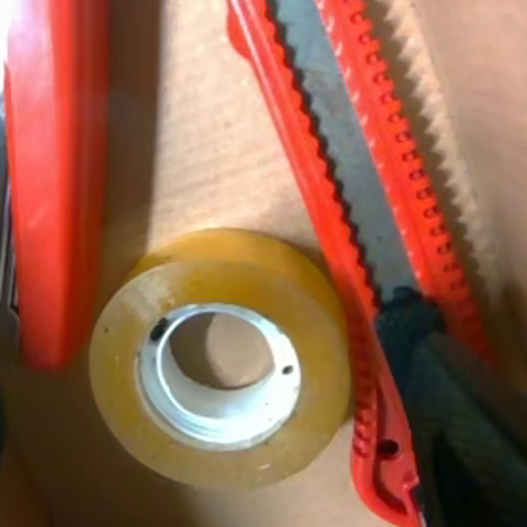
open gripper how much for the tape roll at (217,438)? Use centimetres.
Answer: 5.5 cm.
